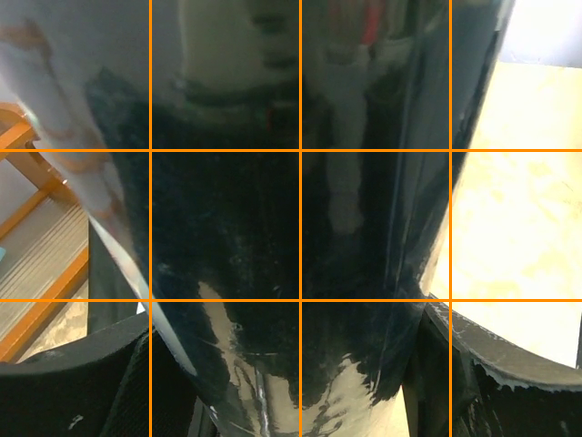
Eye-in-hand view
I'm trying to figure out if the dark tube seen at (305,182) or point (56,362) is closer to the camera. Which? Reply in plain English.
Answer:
I'd say the dark tube seen at (305,182).
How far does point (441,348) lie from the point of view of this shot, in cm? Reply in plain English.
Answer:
The camera is 9.4 cm from point (441,348).
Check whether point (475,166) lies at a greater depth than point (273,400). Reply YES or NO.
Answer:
YES.
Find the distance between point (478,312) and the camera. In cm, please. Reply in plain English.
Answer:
Somewhere near 34.3 cm.
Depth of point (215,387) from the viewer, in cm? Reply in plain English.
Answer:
Depth: 8.7 cm.
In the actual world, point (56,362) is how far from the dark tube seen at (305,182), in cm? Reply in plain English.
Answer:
Looks like 5.9 cm.
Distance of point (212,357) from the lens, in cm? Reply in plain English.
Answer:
About 7.6 cm.
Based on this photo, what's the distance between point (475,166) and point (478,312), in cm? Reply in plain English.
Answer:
My estimate is 19.2 cm.
